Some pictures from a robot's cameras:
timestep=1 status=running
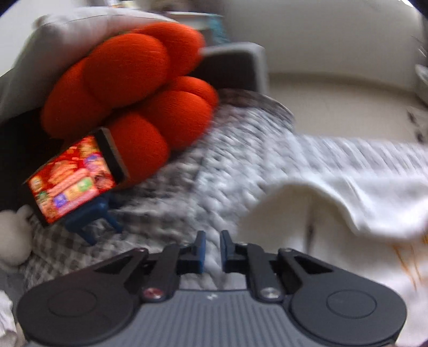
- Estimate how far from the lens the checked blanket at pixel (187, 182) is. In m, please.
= 0.277
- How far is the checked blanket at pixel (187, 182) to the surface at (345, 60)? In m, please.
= 1.934
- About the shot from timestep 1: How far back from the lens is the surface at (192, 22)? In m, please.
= 0.883
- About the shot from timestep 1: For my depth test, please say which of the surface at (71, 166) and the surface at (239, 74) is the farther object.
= surface at (239, 74)
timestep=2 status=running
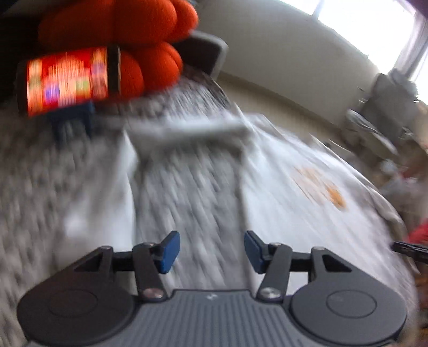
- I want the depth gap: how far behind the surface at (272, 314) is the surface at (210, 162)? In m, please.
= 0.217
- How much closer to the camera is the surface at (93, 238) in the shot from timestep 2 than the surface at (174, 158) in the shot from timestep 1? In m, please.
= 0.143
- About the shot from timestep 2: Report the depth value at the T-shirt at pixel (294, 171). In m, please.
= 0.317
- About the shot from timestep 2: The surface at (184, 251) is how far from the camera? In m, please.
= 0.179
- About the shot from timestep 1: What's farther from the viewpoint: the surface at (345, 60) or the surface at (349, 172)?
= surface at (345, 60)
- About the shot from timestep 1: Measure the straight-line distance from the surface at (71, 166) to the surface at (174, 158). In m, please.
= 0.161
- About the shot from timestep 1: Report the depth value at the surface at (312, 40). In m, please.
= 1.214
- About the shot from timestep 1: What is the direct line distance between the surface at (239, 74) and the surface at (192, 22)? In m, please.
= 0.889
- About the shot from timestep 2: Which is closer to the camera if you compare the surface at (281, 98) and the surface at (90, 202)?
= surface at (90, 202)
